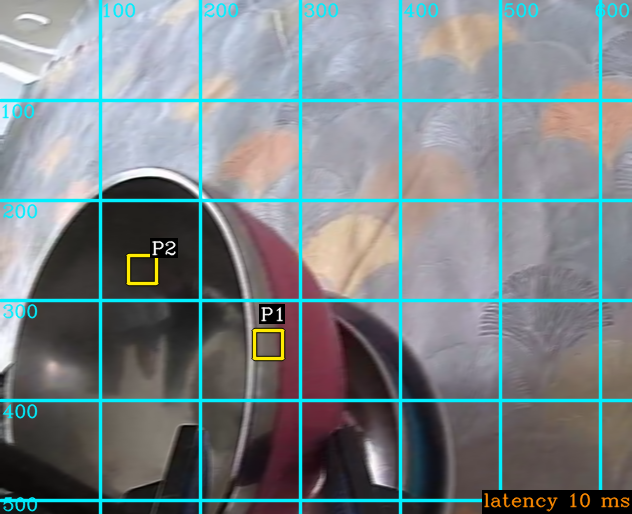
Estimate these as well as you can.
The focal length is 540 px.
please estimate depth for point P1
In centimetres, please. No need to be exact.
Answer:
11
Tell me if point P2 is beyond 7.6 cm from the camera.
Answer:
Yes
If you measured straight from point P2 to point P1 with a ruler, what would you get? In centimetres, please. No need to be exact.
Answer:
9
